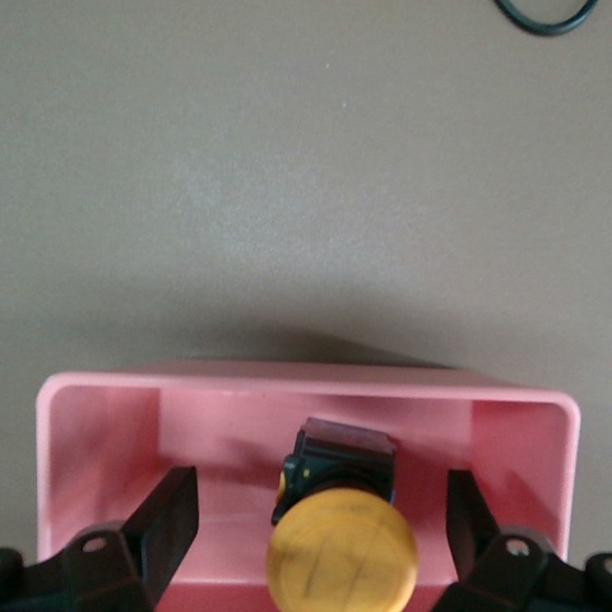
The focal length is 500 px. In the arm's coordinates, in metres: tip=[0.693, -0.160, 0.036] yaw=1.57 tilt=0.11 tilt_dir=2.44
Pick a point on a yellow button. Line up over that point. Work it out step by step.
Yellow button: pixel (343, 555)
Going straight down, the gripper lands at: (326, 487)
Gap right in the image ≈ 0.003 m
Gap up in the image ≈ 0.000 m
Image right, in the arm's axes = (cos(yaw), sin(yaw)) = (cos(1.57), sin(1.57)) = (0.001, 1.000)
Image up, in the arm's axes = (-sin(yaw), cos(yaw)) = (-1.000, 0.001)
Move = gap right × image right + gap up × image up = 0.003 × (0.001, 1.000) + 0.000 × (-1.000, 0.001) = (0.000, 0.003) m
Target = tip + move = (0.693, -0.160) + (0.000, 0.003) = (0.693, -0.157) m
Length of the move = √(0.000² + 0.003²) = 0.003 m
Lined up already (within 0.02 m)? 0.003 < 0.02, so yes
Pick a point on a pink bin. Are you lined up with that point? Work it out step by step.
Pink bin: pixel (223, 417)
Going straight down, the gripper lands at: (326, 487)
Gap right in the image ≈ -0.040 m
Gap up in the image ≈ 0.016 m
Image right, in the arm's axes = (cos(yaw), sin(yaw)) = (cos(1.57), sin(1.57)) = (0.001, 1.000)
Image up, in the arm's axes = (-sin(yaw), cos(yaw)) = (-1.000, 0.001)
Move = gap right × image right + gap up × image up = -0.040 × (0.001, 1.000) + 0.016 × (-1.000, 0.001) = (-0.016, -0.040) m
Target = tip + move = (0.693, -0.160) + (-0.016, -0.040) = (0.677, -0.200) m
Length of the move = √((-0.016)² + (-0.040)²) = 0.043 m
Lined up (within 0.02 m)? 0.043 ≥ 0.02, so no
